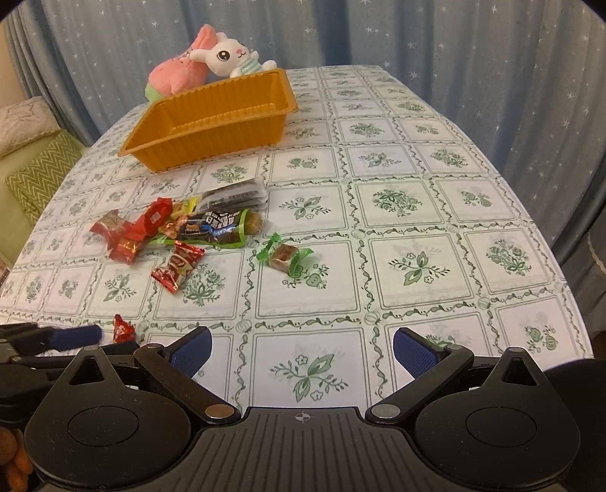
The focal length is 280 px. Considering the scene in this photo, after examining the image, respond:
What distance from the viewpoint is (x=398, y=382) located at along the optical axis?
0.180 meters

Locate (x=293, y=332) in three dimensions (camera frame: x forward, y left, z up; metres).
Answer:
(0.215, 0.007, -0.055)

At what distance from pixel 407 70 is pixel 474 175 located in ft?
2.122

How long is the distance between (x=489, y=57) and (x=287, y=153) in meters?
0.745

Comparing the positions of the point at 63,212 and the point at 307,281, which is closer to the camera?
the point at 307,281

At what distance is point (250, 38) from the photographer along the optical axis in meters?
0.696

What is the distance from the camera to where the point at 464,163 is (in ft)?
1.077

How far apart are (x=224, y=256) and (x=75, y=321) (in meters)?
0.197

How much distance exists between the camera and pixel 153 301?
24.7 cm

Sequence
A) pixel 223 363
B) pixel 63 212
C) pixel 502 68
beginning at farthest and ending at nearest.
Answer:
pixel 502 68 → pixel 63 212 → pixel 223 363

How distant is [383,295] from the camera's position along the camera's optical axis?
0.741ft

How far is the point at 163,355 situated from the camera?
0.086 metres

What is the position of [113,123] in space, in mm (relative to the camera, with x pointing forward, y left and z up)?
(1064, 952, 694)

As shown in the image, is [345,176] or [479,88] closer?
[345,176]

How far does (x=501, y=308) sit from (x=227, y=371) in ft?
0.764

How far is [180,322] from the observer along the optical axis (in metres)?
0.230

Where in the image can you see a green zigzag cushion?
(38,174)

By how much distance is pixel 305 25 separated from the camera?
1.913 feet
